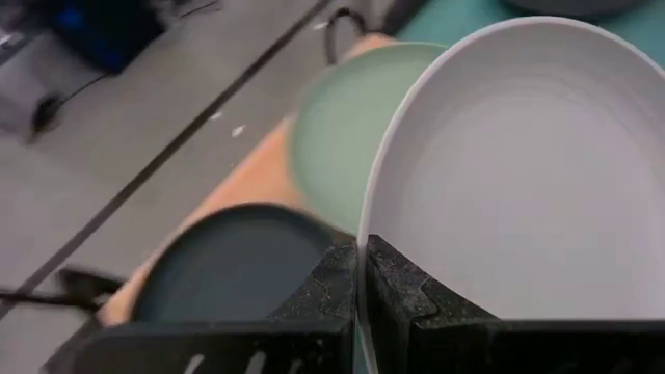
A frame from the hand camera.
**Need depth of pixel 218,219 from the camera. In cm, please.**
30.7 centimetres.

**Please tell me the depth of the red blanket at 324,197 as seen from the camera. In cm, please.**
I'd need a view that shows the red blanket, and this one doesn't.

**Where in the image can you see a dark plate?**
234,272

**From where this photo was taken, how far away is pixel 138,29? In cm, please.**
209.5 centimetres.

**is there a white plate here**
Yes.

